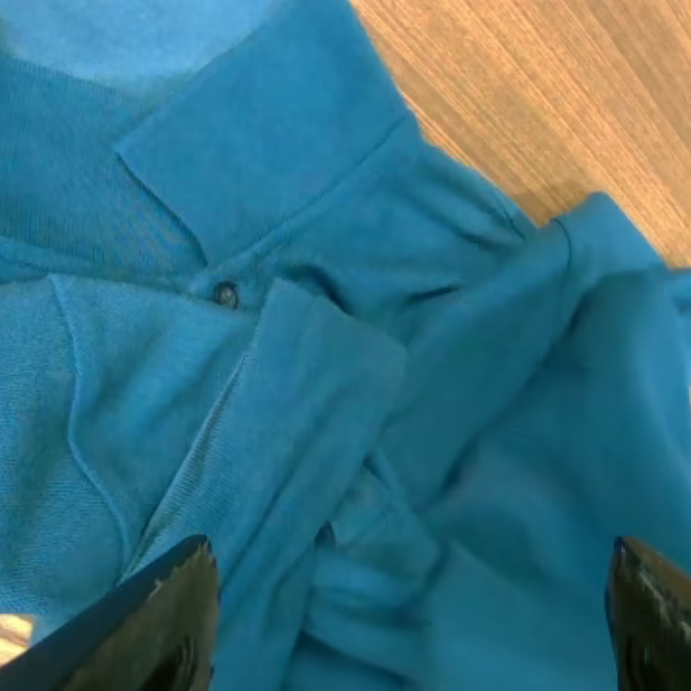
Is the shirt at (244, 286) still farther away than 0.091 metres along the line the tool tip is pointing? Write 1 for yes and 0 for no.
1
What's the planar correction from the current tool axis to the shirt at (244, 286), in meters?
left 0.073 metres; down 0.021 metres
